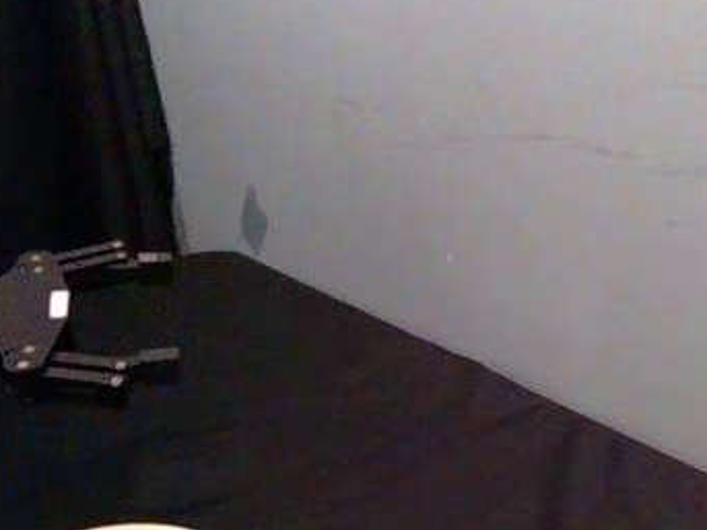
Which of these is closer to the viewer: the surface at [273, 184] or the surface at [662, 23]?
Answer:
The surface at [662, 23] is closest.
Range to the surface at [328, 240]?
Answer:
It's roughly 77.1 centimetres from the lens.
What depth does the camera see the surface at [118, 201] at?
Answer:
The camera is 103.4 centimetres from the surface at [118, 201].
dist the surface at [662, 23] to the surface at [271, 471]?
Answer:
33.7 centimetres
